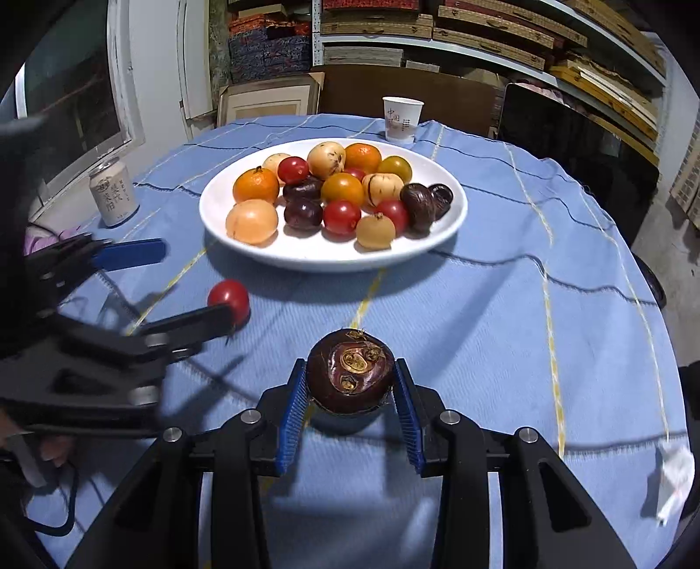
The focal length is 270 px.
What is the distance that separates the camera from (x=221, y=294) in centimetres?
15.5

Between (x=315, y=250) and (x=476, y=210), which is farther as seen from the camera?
(x=476, y=210)

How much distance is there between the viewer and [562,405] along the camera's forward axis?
0.415 feet

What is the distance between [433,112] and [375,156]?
1060mm

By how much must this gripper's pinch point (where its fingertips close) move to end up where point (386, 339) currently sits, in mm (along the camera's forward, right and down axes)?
(37, 21, -11)

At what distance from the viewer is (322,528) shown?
0.093 metres

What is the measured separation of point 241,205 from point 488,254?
0.215 meters

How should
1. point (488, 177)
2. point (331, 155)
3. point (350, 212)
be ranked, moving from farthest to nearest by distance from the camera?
point (488, 177)
point (331, 155)
point (350, 212)

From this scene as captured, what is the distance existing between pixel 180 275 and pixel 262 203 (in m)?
0.096

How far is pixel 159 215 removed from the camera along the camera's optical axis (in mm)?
261

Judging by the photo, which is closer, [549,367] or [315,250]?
[549,367]

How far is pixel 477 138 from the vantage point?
0.492 meters

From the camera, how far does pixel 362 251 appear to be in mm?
206

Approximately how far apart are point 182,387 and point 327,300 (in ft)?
0.377

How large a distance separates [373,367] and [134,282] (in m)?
0.230

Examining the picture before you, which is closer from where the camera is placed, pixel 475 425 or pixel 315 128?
pixel 475 425

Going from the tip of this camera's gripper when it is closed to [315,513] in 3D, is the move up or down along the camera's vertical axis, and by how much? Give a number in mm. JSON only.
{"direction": "down", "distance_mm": 66}

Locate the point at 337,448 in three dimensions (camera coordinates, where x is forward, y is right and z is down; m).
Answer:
(0.122, -0.007, 0.076)

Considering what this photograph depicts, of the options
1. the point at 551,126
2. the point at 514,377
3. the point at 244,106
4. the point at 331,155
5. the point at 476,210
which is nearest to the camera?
the point at 514,377

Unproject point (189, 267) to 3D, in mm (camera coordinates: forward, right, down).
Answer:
(205, -143, -27)

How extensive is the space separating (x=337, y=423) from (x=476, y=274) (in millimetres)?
157

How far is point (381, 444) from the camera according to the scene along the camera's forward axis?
0.123 meters

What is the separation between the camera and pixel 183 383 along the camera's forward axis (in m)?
0.140

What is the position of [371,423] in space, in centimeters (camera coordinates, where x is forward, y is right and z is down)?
(13.1, 1.0, 6.6)

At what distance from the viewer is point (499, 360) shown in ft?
0.507

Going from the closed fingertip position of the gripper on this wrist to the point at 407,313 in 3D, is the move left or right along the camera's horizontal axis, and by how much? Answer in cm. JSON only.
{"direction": "right", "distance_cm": 3.6}

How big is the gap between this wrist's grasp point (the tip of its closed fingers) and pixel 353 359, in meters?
0.022
